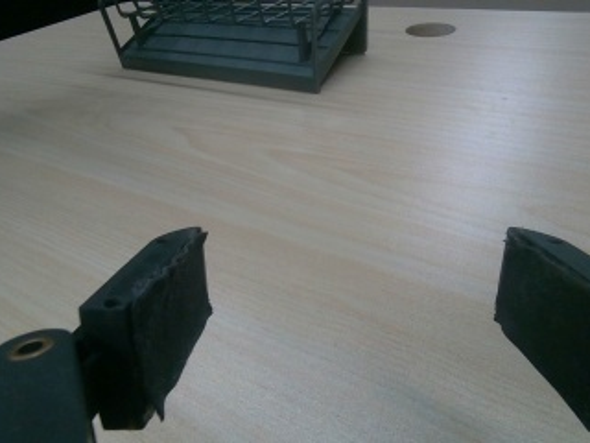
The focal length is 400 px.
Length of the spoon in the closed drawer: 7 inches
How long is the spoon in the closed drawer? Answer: The spoon in the closed drawer is 7 inches long.
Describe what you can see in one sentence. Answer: My two dark gripper fingers are held apart over a pale wood-grain table, with a dark wire rack and a round disc set in the tabletop towards the back.
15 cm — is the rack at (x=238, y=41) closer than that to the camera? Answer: no
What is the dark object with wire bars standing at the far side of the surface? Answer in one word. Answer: Rack
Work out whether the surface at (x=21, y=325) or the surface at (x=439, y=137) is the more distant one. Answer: surface at (x=439, y=137)
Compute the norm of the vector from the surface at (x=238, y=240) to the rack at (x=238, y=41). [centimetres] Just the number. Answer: 23.3
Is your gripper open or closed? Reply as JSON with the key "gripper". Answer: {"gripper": "open"}
